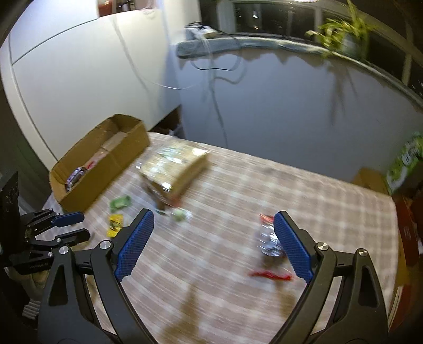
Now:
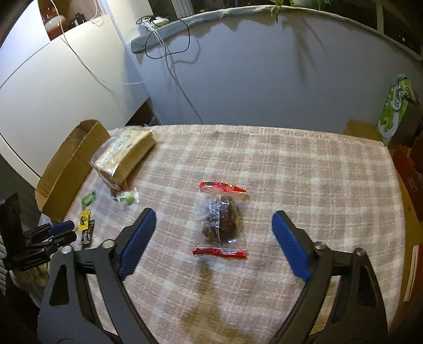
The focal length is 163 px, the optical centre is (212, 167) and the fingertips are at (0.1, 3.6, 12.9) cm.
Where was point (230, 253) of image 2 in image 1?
[281, 276]
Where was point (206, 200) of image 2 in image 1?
[261, 230]
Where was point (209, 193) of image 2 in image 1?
[268, 225]
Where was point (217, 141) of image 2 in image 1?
[271, 177]
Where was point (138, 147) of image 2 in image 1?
[194, 165]
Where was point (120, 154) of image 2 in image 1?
[176, 168]
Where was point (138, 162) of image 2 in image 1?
[191, 179]
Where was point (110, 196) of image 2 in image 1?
[152, 207]
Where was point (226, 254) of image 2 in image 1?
[278, 277]
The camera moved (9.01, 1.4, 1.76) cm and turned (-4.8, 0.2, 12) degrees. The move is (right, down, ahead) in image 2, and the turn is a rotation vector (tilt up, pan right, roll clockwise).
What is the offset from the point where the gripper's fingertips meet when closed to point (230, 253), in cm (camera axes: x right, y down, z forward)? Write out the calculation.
Same point in image 1: (281, 276)
Lens distortion: too large to triangulate
Estimated depth ~ 14.6 cm
Right of the camera ~ 1.8 cm
Down from the camera ~ 8.6 cm
Offset = (right, down, depth) - fingertips = (1.8, 8.6, 14.6) - (0.1, 3.6, 12.9) = (1.7, 5.0, 1.7) cm
Is that point where the fingertips would close? no
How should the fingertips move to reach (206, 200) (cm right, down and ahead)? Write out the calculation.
Same point in image 1: (261, 230)
Lens distortion: too large to triangulate
Estimated depth ~ 19.8 cm
Right of the camera = (x - centre x) * depth / focal length = (206 - 212) * 19.8 / 163 = -0.7 cm
Down from the camera = (y - centre y) * depth / focal length = (200 - 167) * 19.8 / 163 = 4.0 cm
Offset = (right, down, depth) - fingertips = (-0.7, 4.0, 19.8) - (0.1, 3.6, 12.9) = (-0.8, 0.4, 6.9) cm
Is that point where the fingertips would close? no
